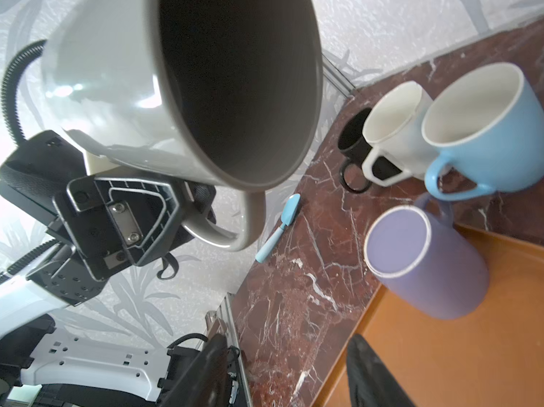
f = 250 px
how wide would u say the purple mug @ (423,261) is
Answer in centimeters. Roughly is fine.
8
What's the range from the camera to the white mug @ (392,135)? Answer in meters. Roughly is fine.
0.29
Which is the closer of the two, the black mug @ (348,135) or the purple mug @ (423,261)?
purple mug
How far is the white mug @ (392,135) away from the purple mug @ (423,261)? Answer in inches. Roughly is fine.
6
